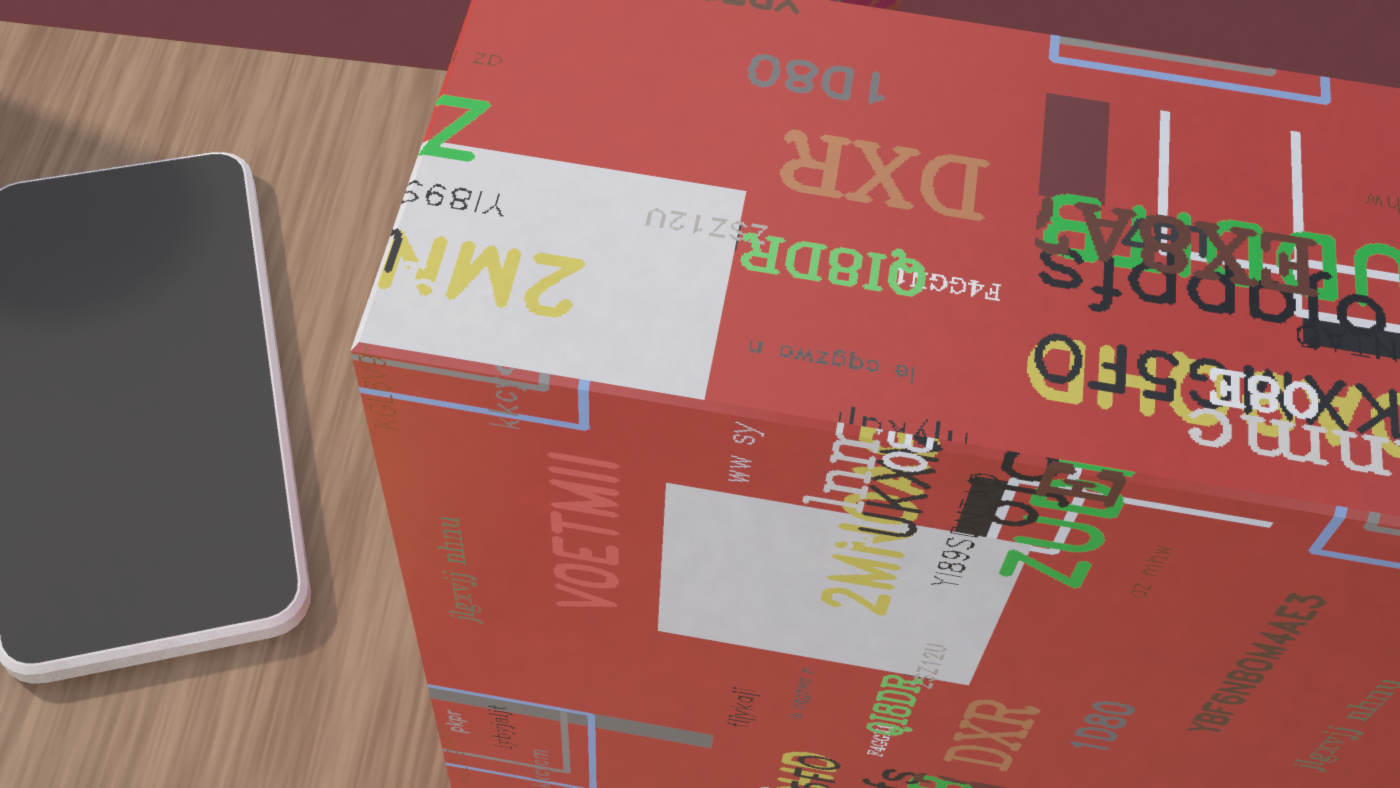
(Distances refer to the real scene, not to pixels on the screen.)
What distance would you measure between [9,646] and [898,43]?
0.267m

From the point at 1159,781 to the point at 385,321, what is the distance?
13.1 centimetres

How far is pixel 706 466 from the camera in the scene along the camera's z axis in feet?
0.615

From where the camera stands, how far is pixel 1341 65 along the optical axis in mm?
1416

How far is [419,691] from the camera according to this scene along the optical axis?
0.385m

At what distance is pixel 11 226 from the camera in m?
0.441

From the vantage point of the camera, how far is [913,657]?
0.718 ft

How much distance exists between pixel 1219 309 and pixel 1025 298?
0.022 m

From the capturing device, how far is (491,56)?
0.203m

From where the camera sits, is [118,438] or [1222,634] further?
[118,438]

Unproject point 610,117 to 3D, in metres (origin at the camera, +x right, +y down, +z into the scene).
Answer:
(-0.011, -0.033, 0.198)

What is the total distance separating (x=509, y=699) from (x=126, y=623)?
0.163m

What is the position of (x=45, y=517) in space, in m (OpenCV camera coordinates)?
(-0.154, 0.029, 0.396)

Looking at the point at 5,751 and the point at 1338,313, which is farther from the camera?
the point at 5,751

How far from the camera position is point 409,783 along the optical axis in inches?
14.70

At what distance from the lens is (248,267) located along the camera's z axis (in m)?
0.438

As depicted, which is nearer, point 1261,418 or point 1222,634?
point 1261,418

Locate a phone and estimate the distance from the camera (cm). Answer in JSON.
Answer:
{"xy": [141, 422], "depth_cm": 41.1}
